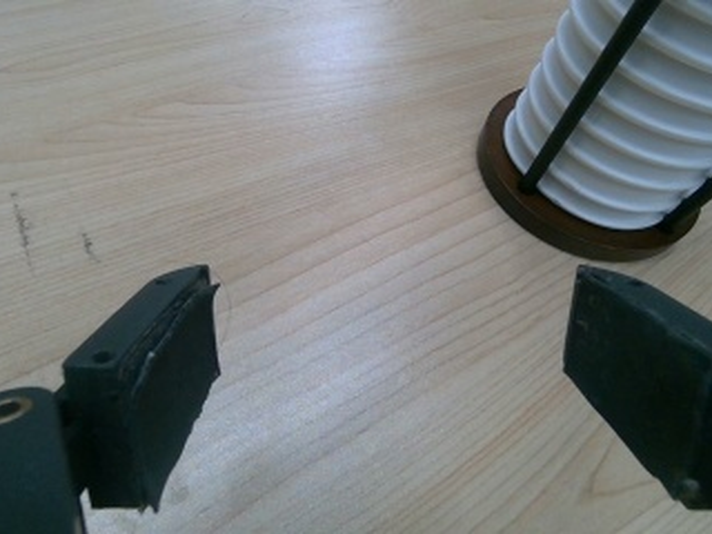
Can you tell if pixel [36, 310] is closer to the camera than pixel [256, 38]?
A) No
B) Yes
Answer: B) Yes
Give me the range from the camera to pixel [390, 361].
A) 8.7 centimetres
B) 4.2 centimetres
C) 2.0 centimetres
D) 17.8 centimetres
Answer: D) 17.8 centimetres
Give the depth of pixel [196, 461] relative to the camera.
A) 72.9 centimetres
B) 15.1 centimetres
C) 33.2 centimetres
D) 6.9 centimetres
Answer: B) 15.1 centimetres
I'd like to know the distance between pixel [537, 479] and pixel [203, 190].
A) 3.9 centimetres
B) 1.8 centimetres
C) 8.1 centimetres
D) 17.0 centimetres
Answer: D) 17.0 centimetres
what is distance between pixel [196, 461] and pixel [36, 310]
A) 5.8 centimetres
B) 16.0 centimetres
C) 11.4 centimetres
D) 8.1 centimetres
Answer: D) 8.1 centimetres
